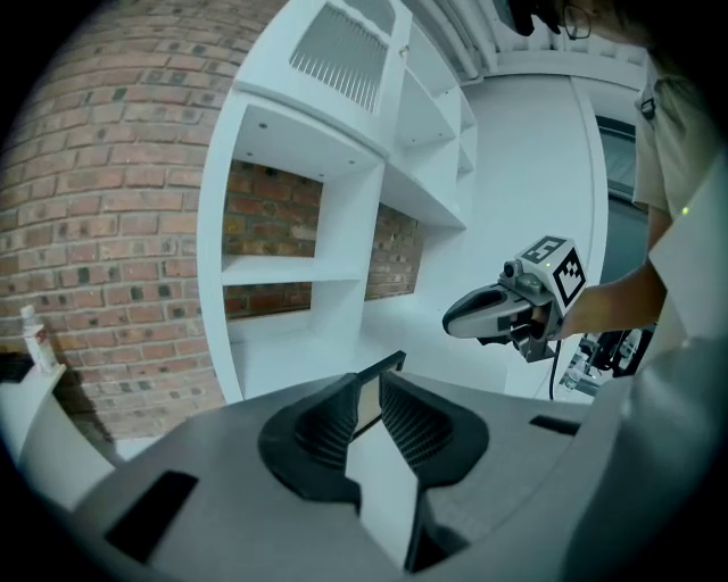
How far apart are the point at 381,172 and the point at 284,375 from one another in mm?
506

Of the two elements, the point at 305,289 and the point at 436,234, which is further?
the point at 436,234

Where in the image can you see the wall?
[102,205]

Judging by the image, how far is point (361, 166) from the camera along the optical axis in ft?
1.09

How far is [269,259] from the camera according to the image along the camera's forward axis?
38.0 cm

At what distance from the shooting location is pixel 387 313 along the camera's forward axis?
0.89m

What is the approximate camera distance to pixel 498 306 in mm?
180

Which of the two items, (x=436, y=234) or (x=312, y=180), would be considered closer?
(x=312, y=180)

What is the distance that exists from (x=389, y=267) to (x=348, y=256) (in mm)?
610

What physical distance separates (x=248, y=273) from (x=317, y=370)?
0.30 m

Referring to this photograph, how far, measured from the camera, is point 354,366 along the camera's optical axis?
449mm

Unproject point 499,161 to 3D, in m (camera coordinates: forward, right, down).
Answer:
(0.655, 0.719, -0.694)

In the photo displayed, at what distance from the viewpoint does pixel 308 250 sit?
0.60 m

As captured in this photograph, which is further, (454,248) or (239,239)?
(454,248)

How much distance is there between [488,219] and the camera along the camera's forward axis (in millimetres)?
738

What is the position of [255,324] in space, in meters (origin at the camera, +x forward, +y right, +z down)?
(0.450, -0.328, 0.102)

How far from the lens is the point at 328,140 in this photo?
23.9 cm

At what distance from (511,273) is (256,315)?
0.67 meters
